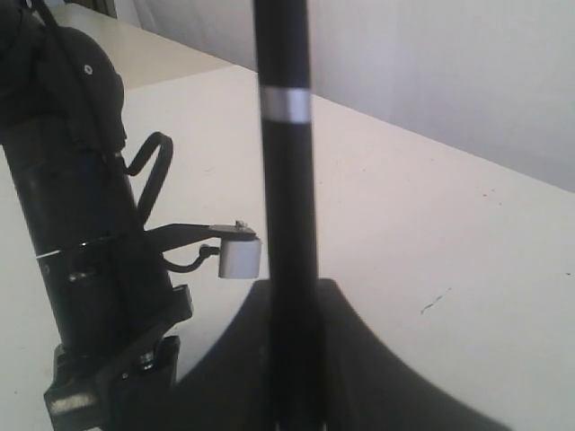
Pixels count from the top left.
Prompt: How far is pixel column 491, row 370 from pixel column 386, row 98 in centimetres? Format: JSON
Response: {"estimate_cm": 58.4}

Prompt: For this image, determine the depth of pixel column 193, row 395. Measure in centimetres. Format: JSON
Response: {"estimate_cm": 6.9}

Prompt: What's the 3D distance pixel column 210, row 262 to pixel column 237, row 89 in centimetres? Format: JSON
Response: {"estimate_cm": 50.0}

Prompt: Does pixel column 386, row 98 appear closer to the camera than pixel column 437, row 209 in this picture? Format: JSON
Response: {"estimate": false}

Prompt: Find the depth of pixel column 491, row 370. Measure in centimetres. Format: JSON
Response: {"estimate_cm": 31.2}

Prompt: I want to know how far pixel column 278, row 175 is from the camera. Measure in centimetres. Format: JSON
Response: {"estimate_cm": 8.5}

Prompt: So how far away from us is pixel column 210, row 262 in this picture in centimetres? Format: JSON
Response: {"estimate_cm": 42.0}

Prompt: What depth would a depth sensor at the camera report for pixel column 237, row 89 in centimetres? Format: JSON
Response: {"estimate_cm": 84.3}

